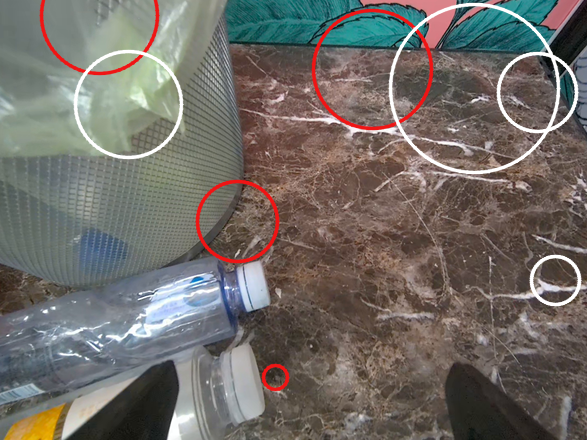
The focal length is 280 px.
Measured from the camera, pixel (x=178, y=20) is 109 millimeters away.
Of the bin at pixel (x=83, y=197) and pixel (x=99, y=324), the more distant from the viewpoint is pixel (x=99, y=324).
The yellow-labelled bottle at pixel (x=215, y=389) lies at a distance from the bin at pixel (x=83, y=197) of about 120 millimeters.
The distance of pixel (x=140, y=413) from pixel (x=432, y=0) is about 504 millimeters.
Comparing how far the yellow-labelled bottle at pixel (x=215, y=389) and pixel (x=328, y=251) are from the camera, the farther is pixel (x=328, y=251).
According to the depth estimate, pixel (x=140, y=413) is 79 millimeters from the camera.
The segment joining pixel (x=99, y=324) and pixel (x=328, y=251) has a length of 171 millimeters.
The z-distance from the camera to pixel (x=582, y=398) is 200 millimeters.
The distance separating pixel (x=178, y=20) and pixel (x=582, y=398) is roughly 338 millimeters.
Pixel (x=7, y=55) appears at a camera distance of 77 millimeters.
